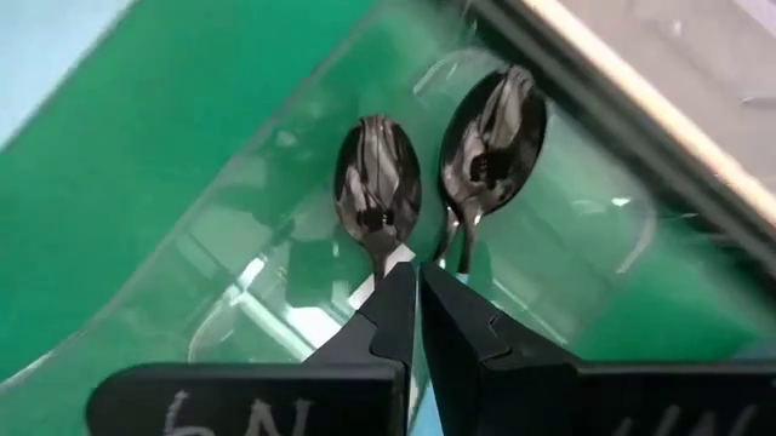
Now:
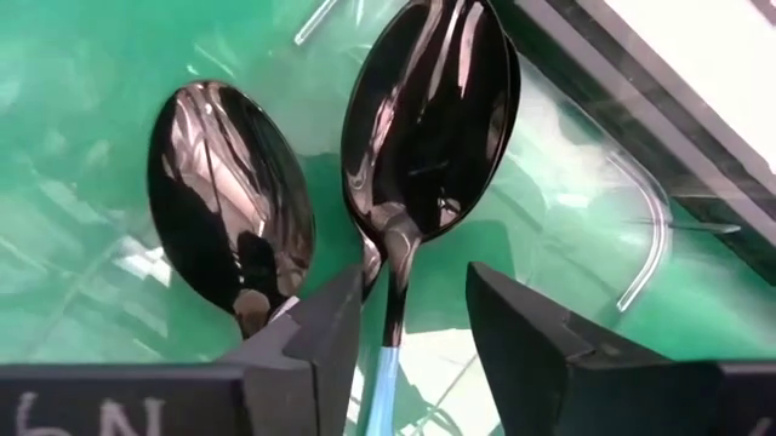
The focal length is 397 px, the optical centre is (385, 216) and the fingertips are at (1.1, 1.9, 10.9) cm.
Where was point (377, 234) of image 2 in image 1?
[456, 204]
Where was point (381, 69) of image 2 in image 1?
[466, 113]
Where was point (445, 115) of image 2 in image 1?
[504, 141]
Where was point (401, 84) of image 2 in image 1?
[479, 123]
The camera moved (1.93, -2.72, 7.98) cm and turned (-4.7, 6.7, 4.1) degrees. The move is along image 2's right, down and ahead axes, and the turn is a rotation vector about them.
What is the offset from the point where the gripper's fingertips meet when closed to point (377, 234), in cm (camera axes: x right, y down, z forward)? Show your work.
Match in image 1: (456, 204)
Lens distortion: small
Without the rotation = (456, 204) rotated by (4.7, -6.7, -4.1) degrees = (407, 168)
Parallax in y = 168 - 234 = -66 px
Pixels from centre = 168 - 216 = -48 px
Depth = (focal length * move down - pixels from centre * move ahead) / parallax = (397 * (-2.72) - (-48) * 7.98) / (-66) = (-1079.84 - (-383.04)) / (-66) = -696.8 / (-66) = 10.6 cm
Right of the camera = (x - centre x) * depth / focal length = (377 - 385) * 10.6 / 397 = -0.2 cm
Down from the camera = (y - centre y) * depth / focal length = (234 - 216) * 10.6 / 397 = 0.5 cm
From the fingertips = (right, down, depth) - fingertips = (-0.2, 0.5, 10.6) - (1.1, 1.9, 10.9) = (-1.3, -1.4, -0.3) cm
Would closing now pinch that exact spot? maybe
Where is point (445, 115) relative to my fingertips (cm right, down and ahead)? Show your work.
Match in image 1: (504, 141)
Lens distortion: small, but there's too little parallax to triangulate reliably
Estimated depth ~ 9.9 cm
Right of the camera = (x - centre x) * depth / focal length = (445 - 385) * 9.9 / 397 = 1.5 cm
Down from the camera = (y - centre y) * depth / focal length = (115 - 216) * 9.9 / 397 = -2.5 cm
From the fingertips = (right, down, depth) - fingertips = (1.5, -2.5, 9.9) - (1.1, 1.9, 10.9) = (0.4, -4.4, -1.0) cm
Would closing now pinch that exact spot? no
